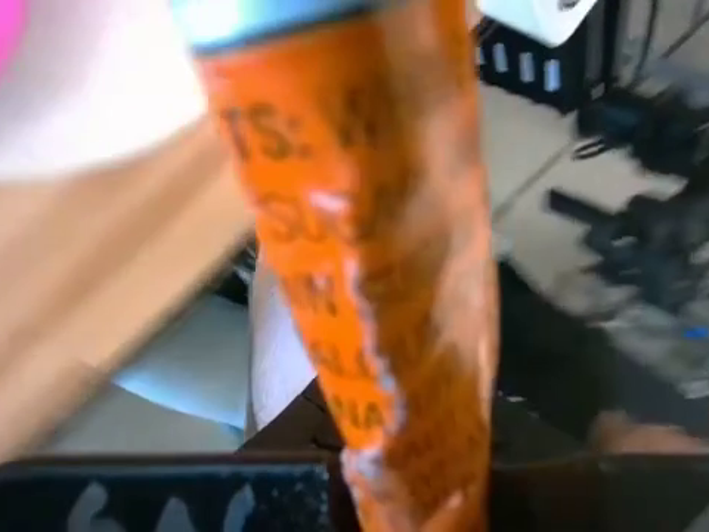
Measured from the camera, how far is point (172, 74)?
1.018ft

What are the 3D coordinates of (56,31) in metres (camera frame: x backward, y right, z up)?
(-0.259, -0.165, 0.130)

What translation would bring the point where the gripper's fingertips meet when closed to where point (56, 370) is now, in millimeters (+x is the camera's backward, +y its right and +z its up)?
(-270, -249, -65)

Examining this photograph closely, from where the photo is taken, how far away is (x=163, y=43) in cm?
29.7

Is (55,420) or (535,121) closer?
(55,420)

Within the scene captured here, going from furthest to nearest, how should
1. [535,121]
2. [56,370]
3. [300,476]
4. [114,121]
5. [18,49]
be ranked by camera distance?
[535,121] > [56,370] > [114,121] > [18,49] > [300,476]

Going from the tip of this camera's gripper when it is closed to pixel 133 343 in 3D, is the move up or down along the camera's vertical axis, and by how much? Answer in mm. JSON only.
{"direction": "down", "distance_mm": 48}

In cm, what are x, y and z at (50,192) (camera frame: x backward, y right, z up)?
(-30.4, -19.7, 4.8)

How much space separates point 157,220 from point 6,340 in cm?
13.8

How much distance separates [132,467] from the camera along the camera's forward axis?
0.114ft

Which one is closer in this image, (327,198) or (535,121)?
(327,198)

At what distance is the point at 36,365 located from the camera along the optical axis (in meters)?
0.36

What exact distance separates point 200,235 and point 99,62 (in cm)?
15.2

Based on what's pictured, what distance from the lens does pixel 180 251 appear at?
39.2 cm

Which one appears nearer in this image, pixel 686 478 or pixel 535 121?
pixel 686 478

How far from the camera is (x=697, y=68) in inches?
100.11

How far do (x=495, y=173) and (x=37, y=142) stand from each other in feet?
7.32

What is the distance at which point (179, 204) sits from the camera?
367mm

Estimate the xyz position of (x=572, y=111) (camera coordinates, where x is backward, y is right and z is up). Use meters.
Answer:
(-0.658, 0.297, 0.210)

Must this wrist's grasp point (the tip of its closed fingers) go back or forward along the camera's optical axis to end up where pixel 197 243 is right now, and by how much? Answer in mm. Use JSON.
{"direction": "forward", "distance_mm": 289}

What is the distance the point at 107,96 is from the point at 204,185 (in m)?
0.10

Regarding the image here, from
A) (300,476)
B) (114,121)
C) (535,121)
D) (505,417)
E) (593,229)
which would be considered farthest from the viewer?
(535,121)

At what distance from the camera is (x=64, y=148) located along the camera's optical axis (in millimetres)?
293

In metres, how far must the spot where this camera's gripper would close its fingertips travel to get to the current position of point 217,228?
0.32

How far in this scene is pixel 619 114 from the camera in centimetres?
62.9

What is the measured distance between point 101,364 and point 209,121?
227mm
